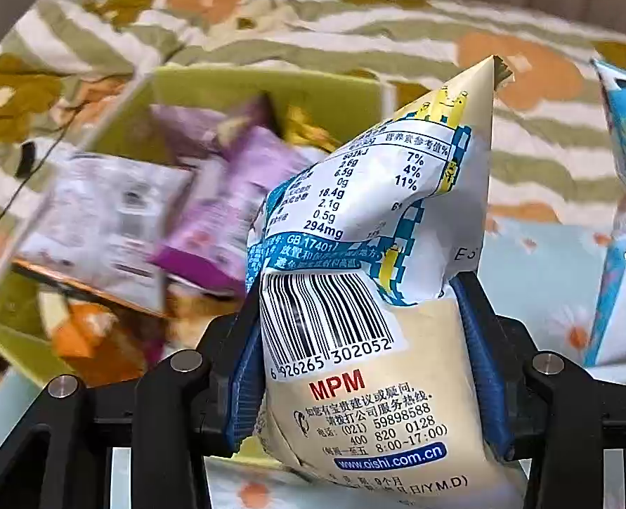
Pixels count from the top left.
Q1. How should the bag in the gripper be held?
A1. Gently, to avoid crushing or bursting it

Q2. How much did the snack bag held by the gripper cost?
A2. The photo doesn't show a price, so I can't tell.

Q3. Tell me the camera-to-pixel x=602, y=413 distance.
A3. Roughly 64 millimetres

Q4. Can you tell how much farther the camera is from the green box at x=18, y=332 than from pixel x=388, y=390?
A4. Roughly 202 millimetres

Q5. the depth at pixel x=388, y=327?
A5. Roughly 87 millimetres

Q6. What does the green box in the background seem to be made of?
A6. Probably plastic or cardboard

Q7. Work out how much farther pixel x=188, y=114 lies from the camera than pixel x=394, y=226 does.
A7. Roughly 279 millimetres

